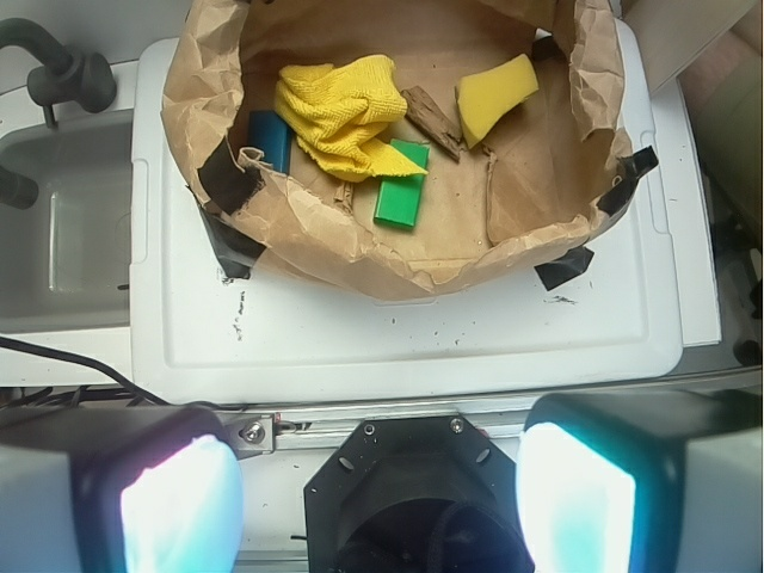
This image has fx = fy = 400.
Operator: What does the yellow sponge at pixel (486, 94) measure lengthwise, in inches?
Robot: 2.3 in
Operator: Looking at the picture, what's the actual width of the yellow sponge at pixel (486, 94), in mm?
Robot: 34 mm
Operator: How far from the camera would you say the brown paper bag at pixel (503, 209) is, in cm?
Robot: 28.3 cm
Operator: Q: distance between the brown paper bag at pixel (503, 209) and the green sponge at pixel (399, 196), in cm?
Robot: 7.6 cm
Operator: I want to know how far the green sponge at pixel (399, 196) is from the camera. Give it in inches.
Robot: 11.0 in
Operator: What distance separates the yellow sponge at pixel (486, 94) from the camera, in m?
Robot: 0.263 m
